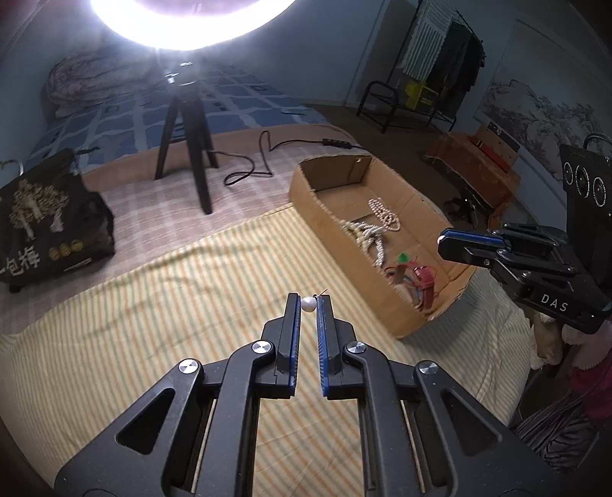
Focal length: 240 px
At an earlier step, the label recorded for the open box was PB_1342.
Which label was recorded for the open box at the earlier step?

PB_1342

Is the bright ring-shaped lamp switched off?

No, it is lit.

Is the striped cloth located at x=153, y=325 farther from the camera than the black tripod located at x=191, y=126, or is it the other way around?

The black tripod

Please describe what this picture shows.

A gripper holds a small white pearl-like item above a cloth-covered surface, with an open cardboard box of strands and small items, a lit lamp on a tripod, a dark printed bag, and a second gripper nearby.

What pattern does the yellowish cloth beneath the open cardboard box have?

Stripes

